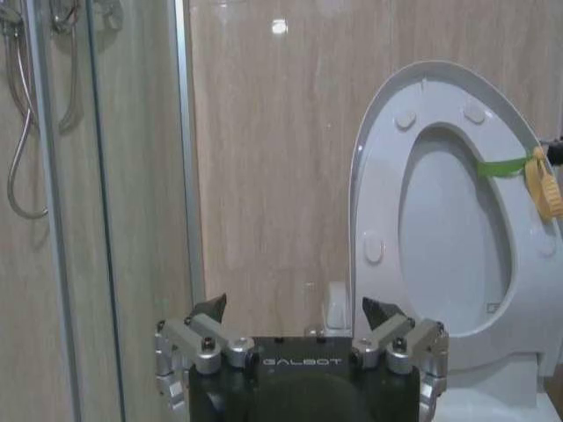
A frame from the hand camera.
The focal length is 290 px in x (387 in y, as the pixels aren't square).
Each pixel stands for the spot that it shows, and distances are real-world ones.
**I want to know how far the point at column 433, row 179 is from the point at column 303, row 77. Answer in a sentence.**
The point at column 433, row 179 and the point at column 303, row 77 sit about 40.4 cm from each other.

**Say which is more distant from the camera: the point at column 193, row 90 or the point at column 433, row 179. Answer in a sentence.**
Of the point at column 193, row 90 and the point at column 433, row 179, the one with the larger depth is the point at column 193, row 90.

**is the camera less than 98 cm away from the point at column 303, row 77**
yes

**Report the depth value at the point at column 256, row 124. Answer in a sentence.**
The z-distance from the camera to the point at column 256, row 124 is 79.7 cm.

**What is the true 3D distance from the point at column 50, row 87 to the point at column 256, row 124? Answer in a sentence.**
Going straight from the point at column 50, row 87 to the point at column 256, row 124 covers 48.1 cm.

